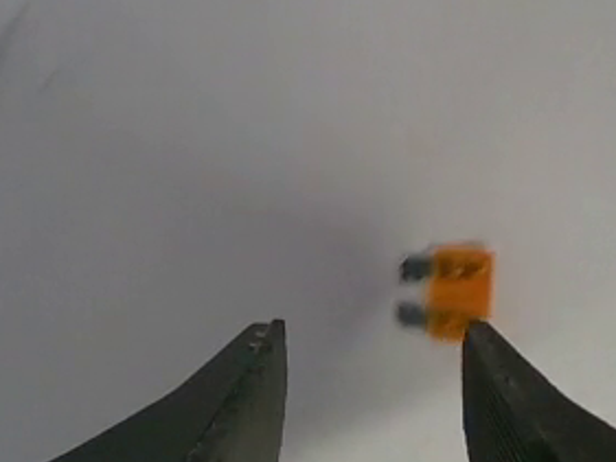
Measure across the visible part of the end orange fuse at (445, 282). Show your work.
Actual size ≈ 2.0 cm
Opposite edges: (443, 340), (448, 244)
Size in pixels = √((448 - 443)² + (340 - 244)²) = 96 px
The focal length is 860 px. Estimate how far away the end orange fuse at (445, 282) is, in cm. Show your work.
Distance = focal length × actual size / size in pixels = 860 × 2.0 / 96 = 17.9 cm
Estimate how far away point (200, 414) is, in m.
0.099
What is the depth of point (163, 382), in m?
0.171
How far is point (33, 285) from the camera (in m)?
0.168
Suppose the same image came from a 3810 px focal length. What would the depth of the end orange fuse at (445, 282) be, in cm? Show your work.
Distance = focal length × actual size / size in pixels = 3810 × 2.0 / 96 = 79.4 cm
